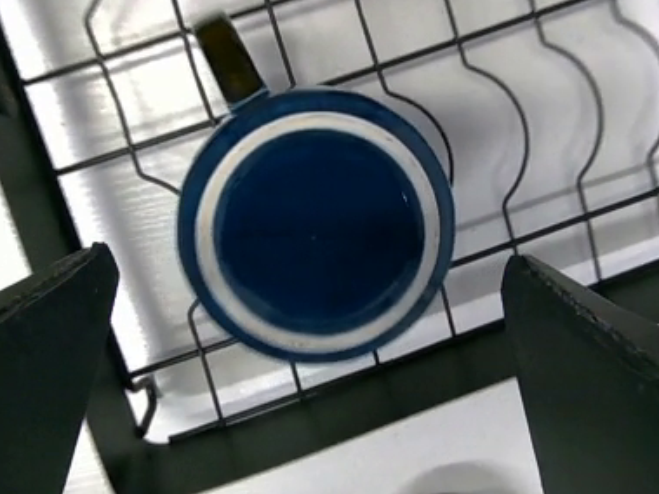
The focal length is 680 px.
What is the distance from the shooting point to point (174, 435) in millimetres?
299

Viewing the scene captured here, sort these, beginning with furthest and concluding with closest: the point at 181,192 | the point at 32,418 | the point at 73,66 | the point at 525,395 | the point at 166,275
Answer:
1. the point at 166,275
2. the point at 73,66
3. the point at 181,192
4. the point at 525,395
5. the point at 32,418

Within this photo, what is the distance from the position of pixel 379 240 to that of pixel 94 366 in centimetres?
9.0

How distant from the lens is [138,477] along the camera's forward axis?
0.266m

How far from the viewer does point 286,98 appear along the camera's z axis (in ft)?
0.625

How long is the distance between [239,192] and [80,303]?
7.0 centimetres

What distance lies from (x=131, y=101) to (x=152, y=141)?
0.063ft

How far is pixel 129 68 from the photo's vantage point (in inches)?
11.21

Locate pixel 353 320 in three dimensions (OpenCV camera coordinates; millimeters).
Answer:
(7, 21, 202)

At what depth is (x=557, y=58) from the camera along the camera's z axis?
0.985ft

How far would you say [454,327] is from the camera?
12.65 inches

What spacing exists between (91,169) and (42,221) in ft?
0.156

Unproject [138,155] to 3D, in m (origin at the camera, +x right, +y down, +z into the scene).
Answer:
(-0.083, -0.040, 0.293)

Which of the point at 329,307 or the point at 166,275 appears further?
the point at 166,275

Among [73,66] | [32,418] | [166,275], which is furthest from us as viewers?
[166,275]

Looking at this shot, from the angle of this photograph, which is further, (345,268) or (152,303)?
(152,303)

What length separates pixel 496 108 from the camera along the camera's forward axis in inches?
11.94

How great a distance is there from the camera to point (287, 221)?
0.198 m

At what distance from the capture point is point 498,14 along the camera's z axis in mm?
294

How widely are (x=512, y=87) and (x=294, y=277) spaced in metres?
0.159

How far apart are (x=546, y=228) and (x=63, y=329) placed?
0.805ft

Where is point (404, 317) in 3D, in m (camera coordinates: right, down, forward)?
(0.022, 0.020, 0.204)

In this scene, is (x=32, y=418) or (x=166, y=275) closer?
(x=32, y=418)
